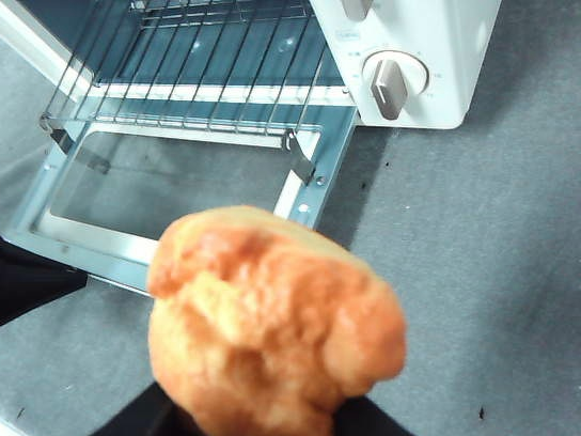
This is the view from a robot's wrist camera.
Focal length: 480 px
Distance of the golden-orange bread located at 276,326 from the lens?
about 8.1 centimeters
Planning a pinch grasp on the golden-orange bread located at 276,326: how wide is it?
about 4.4 centimeters
